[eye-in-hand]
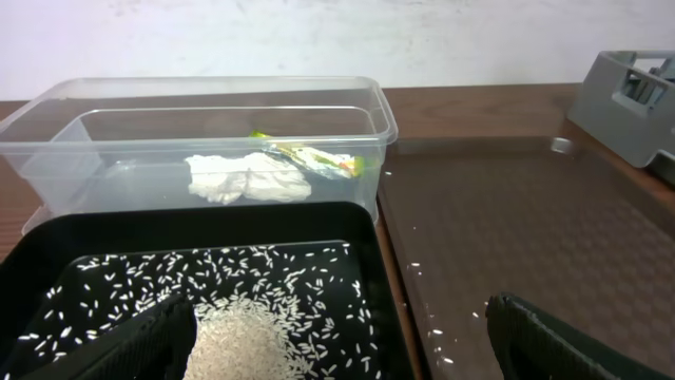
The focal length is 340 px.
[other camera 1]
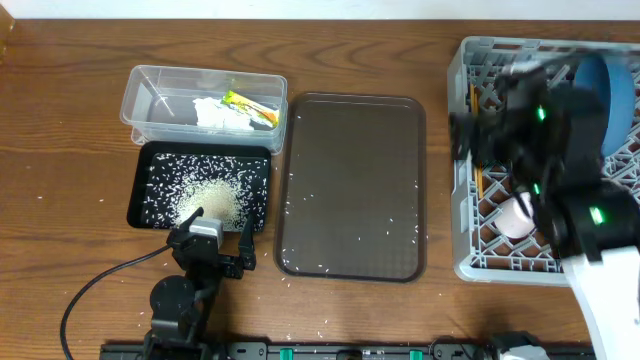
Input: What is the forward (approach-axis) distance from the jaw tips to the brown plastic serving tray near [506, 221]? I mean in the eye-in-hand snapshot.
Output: 230 mm
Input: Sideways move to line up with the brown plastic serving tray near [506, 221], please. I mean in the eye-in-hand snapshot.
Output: right by 171 mm
